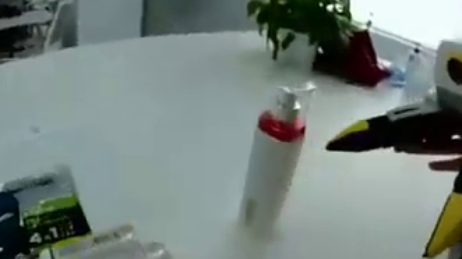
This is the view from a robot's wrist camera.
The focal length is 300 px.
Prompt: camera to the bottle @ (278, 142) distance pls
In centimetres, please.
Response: 25.7

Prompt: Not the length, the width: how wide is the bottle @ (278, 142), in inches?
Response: 1.6

